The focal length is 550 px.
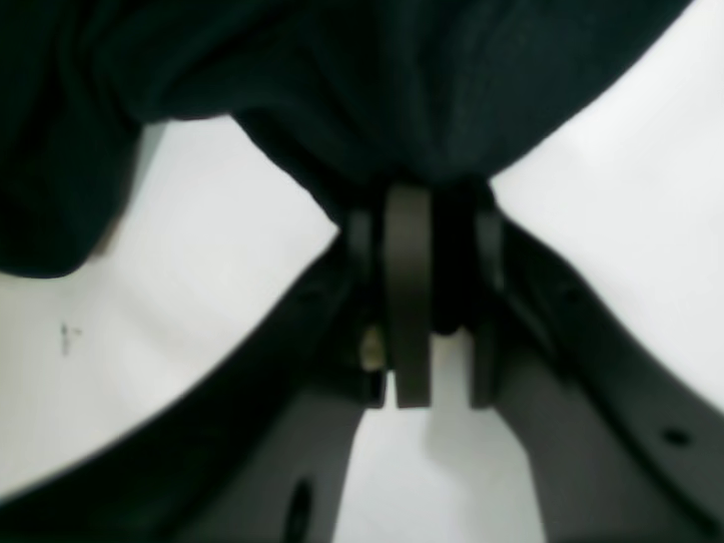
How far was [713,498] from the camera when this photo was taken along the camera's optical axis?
47 millimetres

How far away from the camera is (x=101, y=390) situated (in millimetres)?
249

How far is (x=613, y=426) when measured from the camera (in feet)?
0.19

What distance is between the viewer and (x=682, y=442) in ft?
0.18

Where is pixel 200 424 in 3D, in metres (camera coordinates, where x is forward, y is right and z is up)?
(0.064, -0.017, -0.017)

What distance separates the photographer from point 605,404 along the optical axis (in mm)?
60

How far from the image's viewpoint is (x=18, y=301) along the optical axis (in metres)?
0.28

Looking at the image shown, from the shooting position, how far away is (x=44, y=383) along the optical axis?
10.74 inches

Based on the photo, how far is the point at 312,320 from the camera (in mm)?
80

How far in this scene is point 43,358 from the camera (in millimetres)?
273
